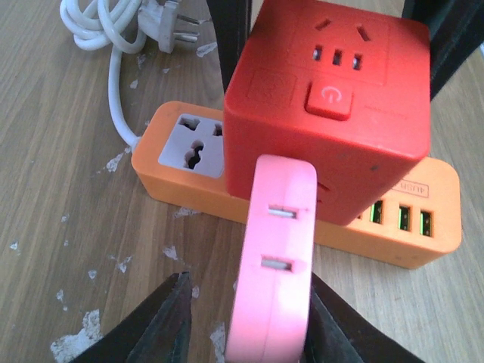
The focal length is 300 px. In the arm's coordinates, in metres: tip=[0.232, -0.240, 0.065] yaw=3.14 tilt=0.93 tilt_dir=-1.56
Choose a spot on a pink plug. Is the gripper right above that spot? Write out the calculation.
Pink plug: pixel (271, 302)
Where the gripper would land: (243, 291)
Gap right in the image ≈ 0.007 m
Gap up in the image ≈ -0.006 m
Image right, in the arm's axes = (cos(yaw), sin(yaw)) = (cos(3.14), sin(3.14)) = (-1.000, 0.002)
Image up, in the arm's axes = (-sin(yaw), cos(yaw)) = (-0.002, -1.000)
Move = gap right * image right + gap up * image up = 0.007 * (-1.000, 0.002) + (-0.006) * (-0.002, -1.000) = (-0.007, 0.006) m
New position = tip + move = (0.232, -0.240) + (-0.007, 0.006) = (0.225, -0.234) m
Length of the move = sqrt((-0.007)^2 + 0.006^2) = 0.009 m
Lined up (within 0.02 m)? 0.009 < 0.02, so yes
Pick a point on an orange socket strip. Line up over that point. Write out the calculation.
Orange socket strip: pixel (411, 227)
Where the gripper would land: (243, 291)
Gap right in the image ≈ 0.074 m
Gap up in the image ≈ 0.030 m
Image right, in the arm's axes = (cos(yaw), sin(yaw)) = (cos(3.14), sin(3.14)) = (-1.000, 0.002)
Image up, in the arm's axes = (-sin(yaw), cos(yaw)) = (-0.002, -1.000)
Move = gap right * image right + gap up * image up = 0.074 * (-1.000, 0.002) + 0.030 * (-0.002, -1.000) = (-0.074, -0.030) m
New position = tip + move = (0.232, -0.240) + (-0.074, -0.030) = (0.158, -0.270) m
Length of the move = sqrt((-0.074)^2 + (-0.030)^2) = 0.080 m
Lined up before the move (within 0.02 m)? 0.080 >= 0.02, so no
